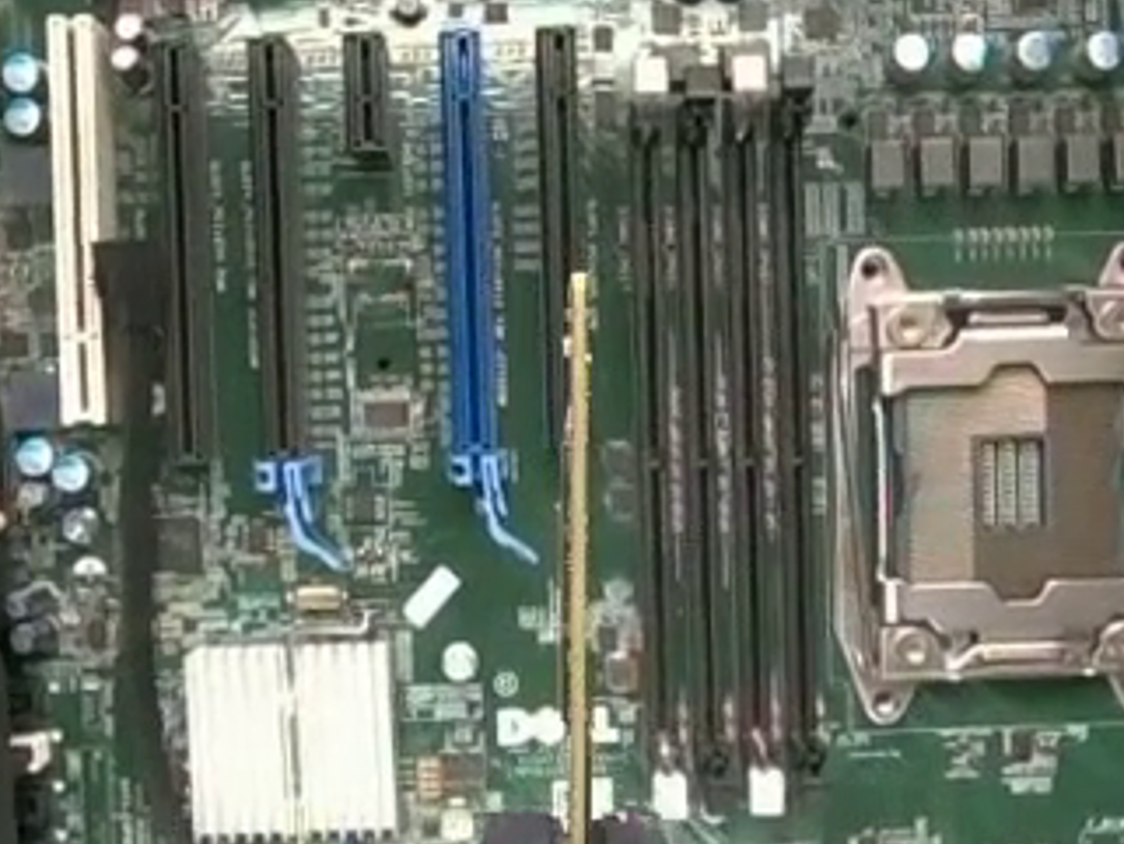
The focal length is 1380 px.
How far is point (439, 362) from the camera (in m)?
0.305
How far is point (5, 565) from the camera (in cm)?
30.0
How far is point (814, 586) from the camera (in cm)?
30.3
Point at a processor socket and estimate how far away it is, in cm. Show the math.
Position in the image: (1017, 414)
Endpoints: (1009, 293), (1016, 678)
Size in the image = √((1016 - 1009)² + (678 - 293)²) = 385 px
Actual size ≈ 8.4 cm
Depth = focal length × actual size / size in the image = 1380 × 8.4 / 385 = 30.1 cm
